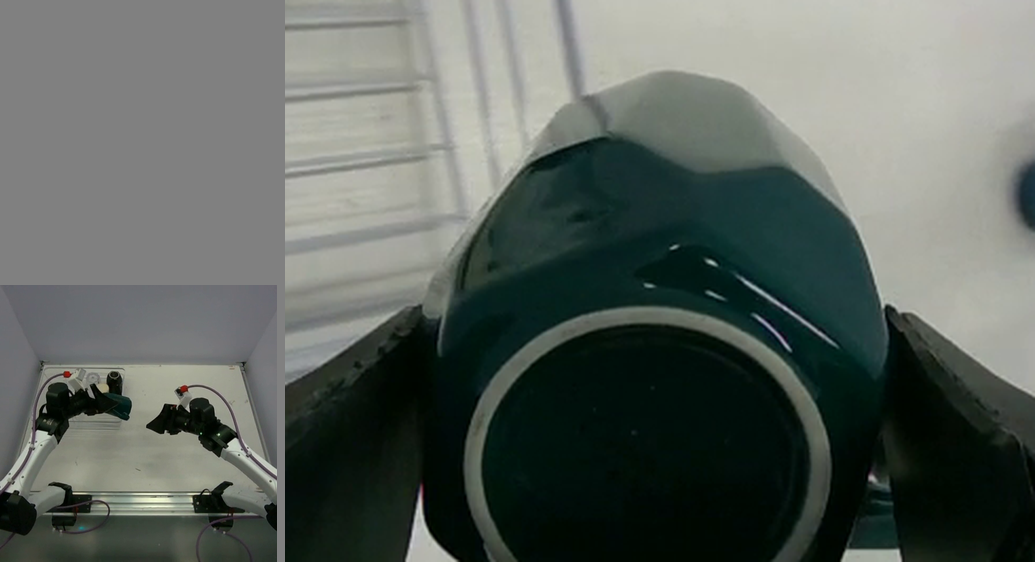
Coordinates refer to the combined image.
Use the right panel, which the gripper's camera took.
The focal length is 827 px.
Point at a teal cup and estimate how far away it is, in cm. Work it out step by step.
Pixel: (655, 450)
Opposite edges: (435, 360), (883, 366)
Apparent size = sqrt((883 - 435)**2 + (366 - 360)**2) = 448 px
Physical size ~ 5.7 cm
Distance from the camera = focal length * physical size / apparent size = 827 * 5.7 / 448 = 10.5 cm
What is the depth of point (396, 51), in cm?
36.2
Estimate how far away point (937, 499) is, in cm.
9.7
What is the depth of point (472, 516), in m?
0.105
